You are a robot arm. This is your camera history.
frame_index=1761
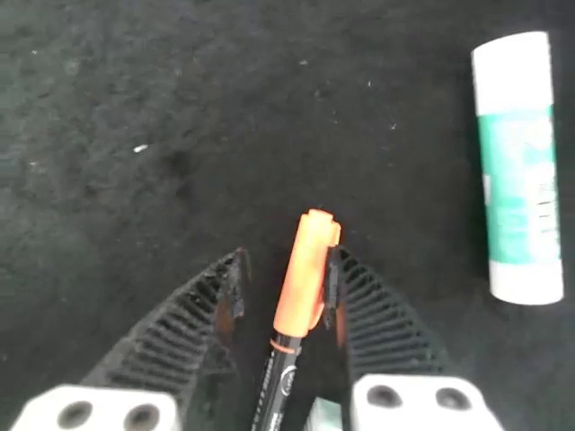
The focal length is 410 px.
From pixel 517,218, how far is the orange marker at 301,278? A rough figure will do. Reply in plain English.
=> About 7 cm, straight-line.
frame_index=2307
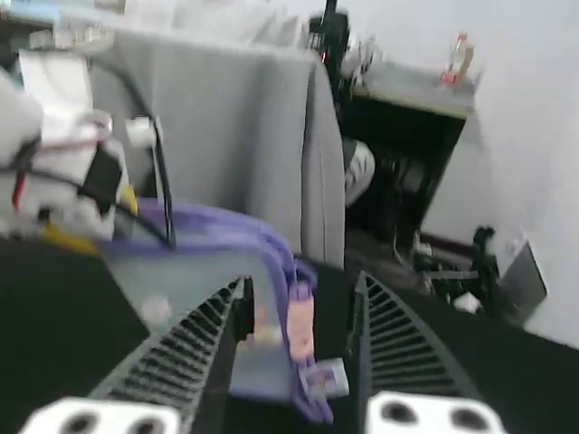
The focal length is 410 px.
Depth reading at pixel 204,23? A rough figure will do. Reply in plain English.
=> The camera is 76 cm from pixel 204,23.
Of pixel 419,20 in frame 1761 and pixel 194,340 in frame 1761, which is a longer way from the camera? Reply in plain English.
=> Pixel 419,20 in frame 1761 is further.
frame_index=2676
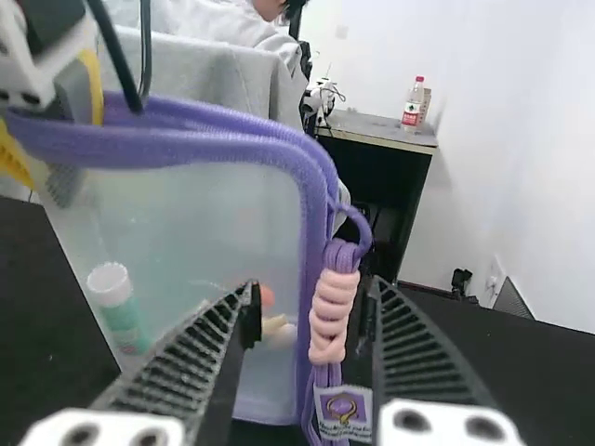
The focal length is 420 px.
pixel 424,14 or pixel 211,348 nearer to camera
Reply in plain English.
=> Pixel 211,348, it seems.
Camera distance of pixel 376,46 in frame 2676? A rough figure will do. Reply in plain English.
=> The camera is 166 cm from pixel 376,46 in frame 2676.
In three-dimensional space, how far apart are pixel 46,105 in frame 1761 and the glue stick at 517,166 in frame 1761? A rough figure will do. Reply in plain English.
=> I get 15 cm.
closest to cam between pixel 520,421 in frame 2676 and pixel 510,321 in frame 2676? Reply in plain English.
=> The nearer one is pixel 520,421 in frame 2676.
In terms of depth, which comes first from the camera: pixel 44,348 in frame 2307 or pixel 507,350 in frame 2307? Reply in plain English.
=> Pixel 44,348 in frame 2307.
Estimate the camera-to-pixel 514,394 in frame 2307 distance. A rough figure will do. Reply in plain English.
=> Pixel 514,394 in frame 2307 sits about 40 cm away.
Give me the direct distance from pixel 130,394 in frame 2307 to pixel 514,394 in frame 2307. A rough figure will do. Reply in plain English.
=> I get 43 cm.
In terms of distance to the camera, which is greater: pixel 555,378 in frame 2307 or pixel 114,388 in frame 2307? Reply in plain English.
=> That's pixel 555,378 in frame 2307.
